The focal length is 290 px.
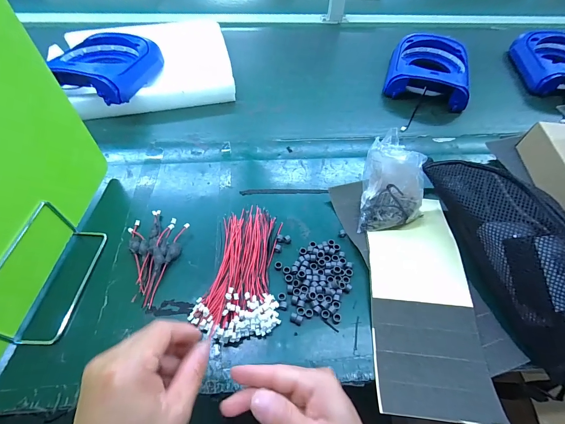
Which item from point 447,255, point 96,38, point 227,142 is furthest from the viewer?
point 96,38

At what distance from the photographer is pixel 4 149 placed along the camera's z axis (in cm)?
34.1

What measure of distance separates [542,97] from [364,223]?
55.3cm

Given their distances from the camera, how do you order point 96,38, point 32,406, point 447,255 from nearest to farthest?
point 32,406
point 447,255
point 96,38

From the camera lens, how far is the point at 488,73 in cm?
74.0

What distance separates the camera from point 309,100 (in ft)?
2.054

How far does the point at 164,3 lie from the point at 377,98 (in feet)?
2.444

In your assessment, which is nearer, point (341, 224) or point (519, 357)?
point (519, 357)

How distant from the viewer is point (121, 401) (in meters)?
0.180

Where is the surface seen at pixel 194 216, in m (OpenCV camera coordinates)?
(-0.134, 0.007, 0.442)

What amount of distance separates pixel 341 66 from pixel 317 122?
0.674ft

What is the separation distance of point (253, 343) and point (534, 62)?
32.84 inches

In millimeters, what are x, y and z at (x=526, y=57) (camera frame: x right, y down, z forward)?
(560, -356, 670)

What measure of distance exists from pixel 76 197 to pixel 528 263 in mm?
591

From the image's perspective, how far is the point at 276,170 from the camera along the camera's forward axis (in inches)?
19.68

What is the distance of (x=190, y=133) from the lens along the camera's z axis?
0.557 meters

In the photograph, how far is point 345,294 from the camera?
0.375 meters

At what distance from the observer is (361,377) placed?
12.50 inches

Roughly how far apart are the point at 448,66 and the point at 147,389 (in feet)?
2.580

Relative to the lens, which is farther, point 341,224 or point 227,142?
point 227,142

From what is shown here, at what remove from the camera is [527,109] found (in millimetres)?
628

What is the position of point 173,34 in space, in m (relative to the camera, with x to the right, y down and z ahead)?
(-0.254, -0.415, 0.681)

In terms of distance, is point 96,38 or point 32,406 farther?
point 96,38
